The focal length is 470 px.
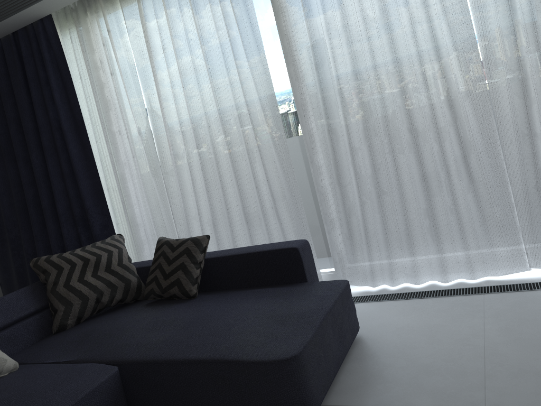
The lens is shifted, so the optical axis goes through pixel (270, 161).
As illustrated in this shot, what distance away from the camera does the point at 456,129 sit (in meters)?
2.70

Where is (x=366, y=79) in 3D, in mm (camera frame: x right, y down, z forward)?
(605, -516, 2927)

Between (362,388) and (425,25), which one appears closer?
(362,388)

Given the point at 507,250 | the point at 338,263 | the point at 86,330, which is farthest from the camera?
the point at 338,263

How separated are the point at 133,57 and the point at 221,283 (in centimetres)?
194

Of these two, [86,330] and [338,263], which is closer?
[86,330]

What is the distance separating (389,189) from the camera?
2.96 m

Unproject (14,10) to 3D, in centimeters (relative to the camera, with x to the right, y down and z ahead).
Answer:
(-197, -116, 359)

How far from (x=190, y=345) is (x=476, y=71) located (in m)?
2.11

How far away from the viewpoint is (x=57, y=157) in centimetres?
407

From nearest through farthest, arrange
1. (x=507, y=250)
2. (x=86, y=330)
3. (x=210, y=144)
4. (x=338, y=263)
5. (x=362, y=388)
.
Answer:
(x=362, y=388), (x=86, y=330), (x=507, y=250), (x=338, y=263), (x=210, y=144)

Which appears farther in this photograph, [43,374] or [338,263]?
[338,263]

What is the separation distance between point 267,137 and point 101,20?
168cm

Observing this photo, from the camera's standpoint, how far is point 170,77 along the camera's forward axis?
3550 mm

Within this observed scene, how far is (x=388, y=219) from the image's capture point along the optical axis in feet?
9.70

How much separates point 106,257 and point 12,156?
2.02m

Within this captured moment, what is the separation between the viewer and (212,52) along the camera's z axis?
339 centimetres

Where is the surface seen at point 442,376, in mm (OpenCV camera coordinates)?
(702, 879, 1906)

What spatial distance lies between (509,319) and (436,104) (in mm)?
1224

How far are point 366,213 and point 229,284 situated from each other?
978 mm

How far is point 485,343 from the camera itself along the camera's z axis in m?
2.08

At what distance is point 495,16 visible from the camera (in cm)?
262

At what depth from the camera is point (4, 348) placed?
98.4 inches
